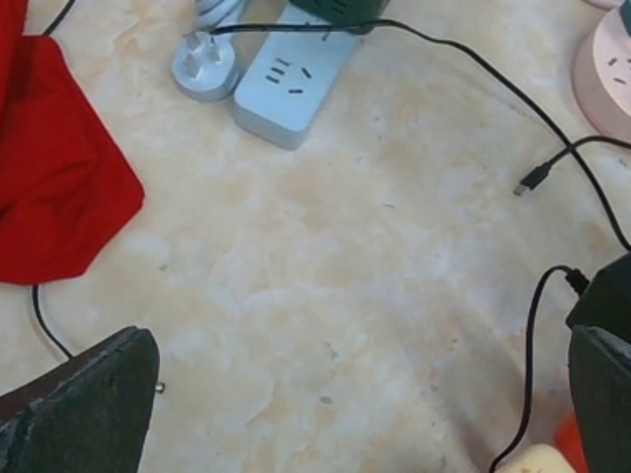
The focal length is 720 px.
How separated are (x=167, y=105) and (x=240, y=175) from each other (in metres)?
0.059

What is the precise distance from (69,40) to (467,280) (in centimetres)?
26.6

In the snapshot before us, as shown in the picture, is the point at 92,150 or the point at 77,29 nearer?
the point at 92,150

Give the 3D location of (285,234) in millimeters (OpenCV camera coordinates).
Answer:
(-16, -1, 399)

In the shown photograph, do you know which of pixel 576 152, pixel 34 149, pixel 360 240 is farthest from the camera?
pixel 576 152

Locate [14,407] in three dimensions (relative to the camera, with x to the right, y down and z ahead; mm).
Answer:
(-41, 23, 100)

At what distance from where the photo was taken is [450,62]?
45.3cm

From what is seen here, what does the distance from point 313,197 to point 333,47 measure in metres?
0.087

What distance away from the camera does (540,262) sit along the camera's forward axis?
0.412m

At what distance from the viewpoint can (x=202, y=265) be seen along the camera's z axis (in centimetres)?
38.6

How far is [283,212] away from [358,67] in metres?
0.108

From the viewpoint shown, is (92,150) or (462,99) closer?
(92,150)

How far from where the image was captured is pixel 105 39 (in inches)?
16.83

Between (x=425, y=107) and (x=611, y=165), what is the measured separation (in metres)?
0.124

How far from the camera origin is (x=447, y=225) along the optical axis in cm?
41.3

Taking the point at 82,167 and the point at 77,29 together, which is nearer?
the point at 82,167

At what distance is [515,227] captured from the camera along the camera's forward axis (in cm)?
41.7

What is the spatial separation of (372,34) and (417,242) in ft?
0.460

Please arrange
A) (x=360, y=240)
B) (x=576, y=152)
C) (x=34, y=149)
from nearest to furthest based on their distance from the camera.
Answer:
(x=34, y=149), (x=360, y=240), (x=576, y=152)

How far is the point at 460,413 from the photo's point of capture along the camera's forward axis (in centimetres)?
37.4

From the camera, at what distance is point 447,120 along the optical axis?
1.435ft

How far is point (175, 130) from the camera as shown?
41.3 cm

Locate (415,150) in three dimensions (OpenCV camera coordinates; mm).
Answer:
(60, -51, 427)
